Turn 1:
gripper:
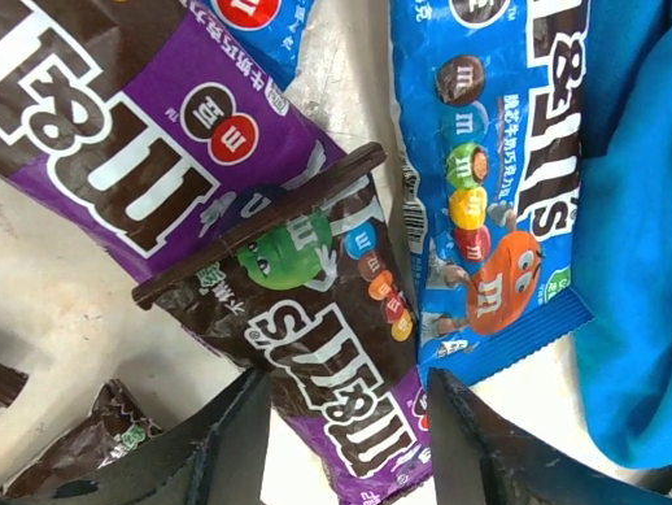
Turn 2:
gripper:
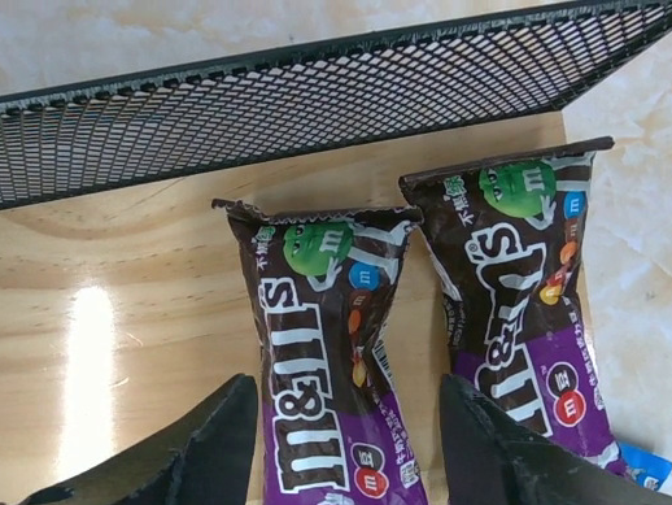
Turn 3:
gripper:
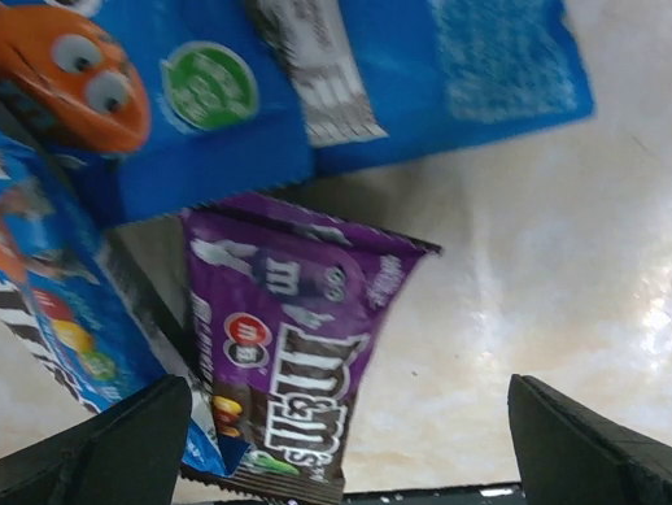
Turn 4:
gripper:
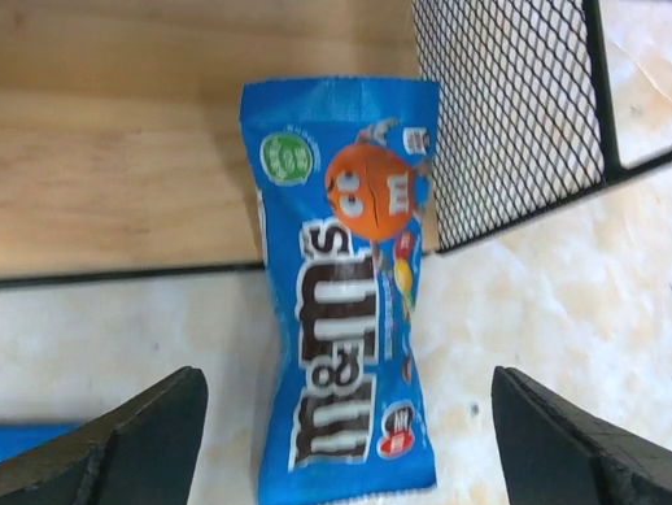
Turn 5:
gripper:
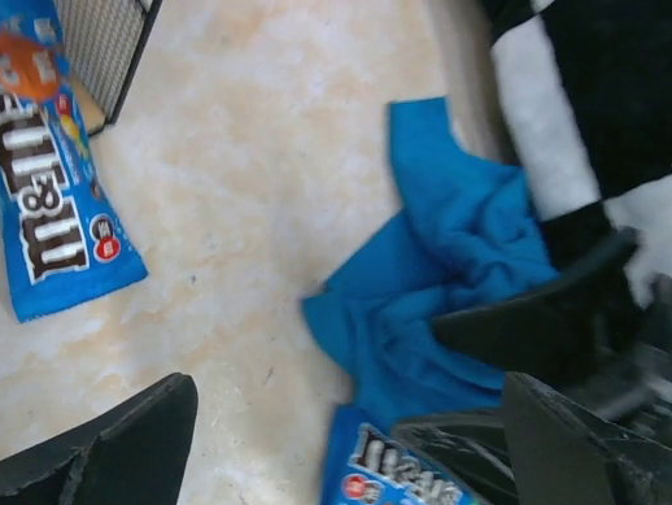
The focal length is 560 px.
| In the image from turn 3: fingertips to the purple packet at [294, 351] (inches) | 0.7 |
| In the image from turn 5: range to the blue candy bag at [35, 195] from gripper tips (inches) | 7.1 |
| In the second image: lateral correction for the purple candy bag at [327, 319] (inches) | left 0.2 |
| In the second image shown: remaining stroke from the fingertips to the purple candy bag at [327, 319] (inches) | 0.8 |
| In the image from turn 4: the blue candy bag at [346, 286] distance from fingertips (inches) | 1.3 |
